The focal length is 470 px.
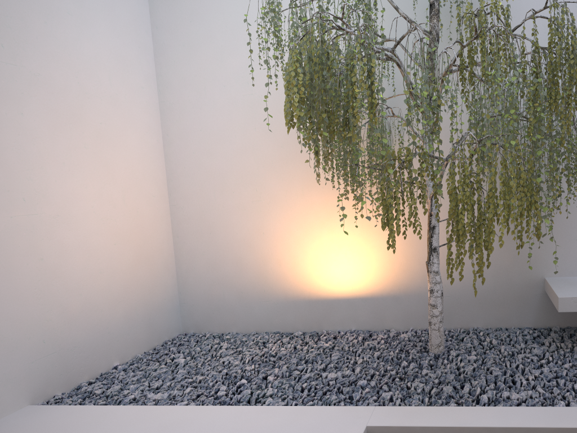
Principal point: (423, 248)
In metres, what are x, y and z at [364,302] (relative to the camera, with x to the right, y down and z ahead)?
(-0.48, 0.46, 4.04)

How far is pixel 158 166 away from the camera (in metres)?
4.01

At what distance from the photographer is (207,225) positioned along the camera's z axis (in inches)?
162

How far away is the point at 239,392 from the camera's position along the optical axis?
2.95 meters

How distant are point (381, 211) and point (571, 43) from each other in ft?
6.51

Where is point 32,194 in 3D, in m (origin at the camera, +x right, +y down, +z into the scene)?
(-2.37, -0.33, 2.88)

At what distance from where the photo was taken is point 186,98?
3996 mm

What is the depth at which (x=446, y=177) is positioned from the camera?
3.82 meters

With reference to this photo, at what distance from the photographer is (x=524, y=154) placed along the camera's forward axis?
258 cm

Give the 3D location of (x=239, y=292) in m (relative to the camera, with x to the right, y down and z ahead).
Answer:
(-1.60, 0.38, 4.17)

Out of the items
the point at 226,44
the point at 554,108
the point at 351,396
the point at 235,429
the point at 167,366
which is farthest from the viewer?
the point at 226,44

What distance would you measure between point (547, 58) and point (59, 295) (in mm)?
3315

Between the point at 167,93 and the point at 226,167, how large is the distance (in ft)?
2.62

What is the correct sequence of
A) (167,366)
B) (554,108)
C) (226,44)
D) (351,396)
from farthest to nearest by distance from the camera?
(226,44) → (167,366) → (351,396) → (554,108)

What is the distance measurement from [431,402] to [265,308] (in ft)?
6.95

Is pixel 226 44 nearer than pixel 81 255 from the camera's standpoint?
No

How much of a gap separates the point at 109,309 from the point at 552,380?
315 centimetres

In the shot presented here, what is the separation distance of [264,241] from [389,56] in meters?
2.02

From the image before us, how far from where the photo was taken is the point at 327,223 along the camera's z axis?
399cm

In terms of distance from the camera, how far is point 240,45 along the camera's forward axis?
3.88 m

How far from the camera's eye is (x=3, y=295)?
2.69m

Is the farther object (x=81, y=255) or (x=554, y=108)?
(x=81, y=255)

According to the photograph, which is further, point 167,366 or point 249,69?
point 249,69
